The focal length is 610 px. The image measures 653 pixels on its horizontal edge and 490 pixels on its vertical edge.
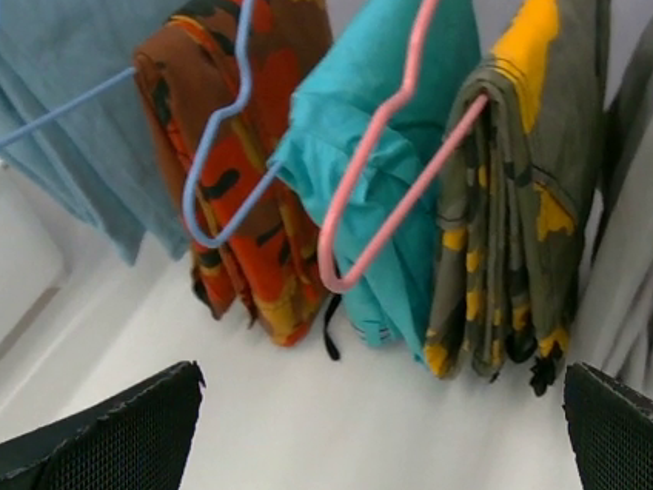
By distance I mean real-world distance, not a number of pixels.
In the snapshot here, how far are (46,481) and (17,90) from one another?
0.376 meters

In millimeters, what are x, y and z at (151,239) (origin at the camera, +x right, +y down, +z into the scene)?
(-197, -5, 716)

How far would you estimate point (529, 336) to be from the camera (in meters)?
0.428

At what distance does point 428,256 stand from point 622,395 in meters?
0.294

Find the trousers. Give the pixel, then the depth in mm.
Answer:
(70, 39), 425 mm

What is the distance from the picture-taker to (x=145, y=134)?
1.587 ft

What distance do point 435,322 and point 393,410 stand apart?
0.462 feet

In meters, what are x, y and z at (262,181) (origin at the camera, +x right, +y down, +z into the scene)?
(-0.043, -0.044, 0.432)

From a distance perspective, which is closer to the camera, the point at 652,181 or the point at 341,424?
the point at 652,181

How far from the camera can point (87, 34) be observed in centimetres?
43.6

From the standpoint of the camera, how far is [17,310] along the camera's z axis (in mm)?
657

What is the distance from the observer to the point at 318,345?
0.575 metres

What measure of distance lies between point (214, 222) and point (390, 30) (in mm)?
177

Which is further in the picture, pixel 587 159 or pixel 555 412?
pixel 555 412

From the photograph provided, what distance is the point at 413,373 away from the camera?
535mm

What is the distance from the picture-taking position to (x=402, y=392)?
52.5 centimetres

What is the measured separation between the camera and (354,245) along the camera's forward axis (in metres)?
0.355

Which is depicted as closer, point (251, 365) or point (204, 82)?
point (204, 82)
